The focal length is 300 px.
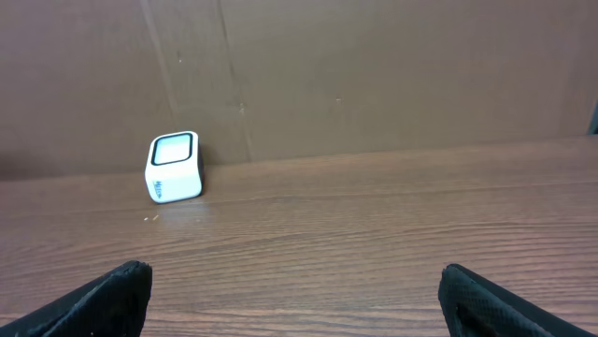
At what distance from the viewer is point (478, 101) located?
0.56 m

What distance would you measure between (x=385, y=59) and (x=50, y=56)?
0.66 meters

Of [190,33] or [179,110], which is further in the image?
[179,110]

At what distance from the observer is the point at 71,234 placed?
47.7 cm

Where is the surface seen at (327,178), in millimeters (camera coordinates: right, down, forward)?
(56, 20, 540)

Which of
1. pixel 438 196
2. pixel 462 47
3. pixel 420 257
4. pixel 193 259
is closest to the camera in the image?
pixel 420 257

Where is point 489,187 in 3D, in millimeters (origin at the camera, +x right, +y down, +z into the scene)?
(291, 31, 454)

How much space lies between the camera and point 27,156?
71.8cm

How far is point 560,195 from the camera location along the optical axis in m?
0.42

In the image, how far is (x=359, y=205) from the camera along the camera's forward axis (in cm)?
45.1

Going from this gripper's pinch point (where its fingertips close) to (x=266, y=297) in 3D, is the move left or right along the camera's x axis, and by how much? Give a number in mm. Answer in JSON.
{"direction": "left", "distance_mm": 31}

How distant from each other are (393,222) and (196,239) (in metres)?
0.27

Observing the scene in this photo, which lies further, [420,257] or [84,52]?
[84,52]

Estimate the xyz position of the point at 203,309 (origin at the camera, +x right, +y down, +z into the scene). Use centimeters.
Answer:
(-9.7, 14.8, 31.5)

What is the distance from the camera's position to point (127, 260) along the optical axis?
1.318ft

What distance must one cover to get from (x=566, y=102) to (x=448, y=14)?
27.7 centimetres

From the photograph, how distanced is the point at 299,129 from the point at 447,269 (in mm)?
536

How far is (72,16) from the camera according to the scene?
22.10 inches

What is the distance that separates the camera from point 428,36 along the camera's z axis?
20.43 inches

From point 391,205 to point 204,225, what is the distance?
278 mm

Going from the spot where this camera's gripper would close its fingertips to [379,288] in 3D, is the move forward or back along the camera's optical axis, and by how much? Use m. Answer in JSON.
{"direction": "forward", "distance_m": 0.216}

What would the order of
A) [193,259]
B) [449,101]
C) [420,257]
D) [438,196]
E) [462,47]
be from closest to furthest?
[420,257] → [193,259] → [438,196] → [462,47] → [449,101]

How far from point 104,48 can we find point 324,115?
1.468ft

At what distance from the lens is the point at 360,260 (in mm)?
349

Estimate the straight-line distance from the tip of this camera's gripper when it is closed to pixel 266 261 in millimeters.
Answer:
287

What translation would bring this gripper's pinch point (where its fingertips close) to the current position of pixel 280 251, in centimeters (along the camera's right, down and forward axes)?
(-1.9, 7.1, 28.6)

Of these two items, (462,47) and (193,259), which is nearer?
(193,259)
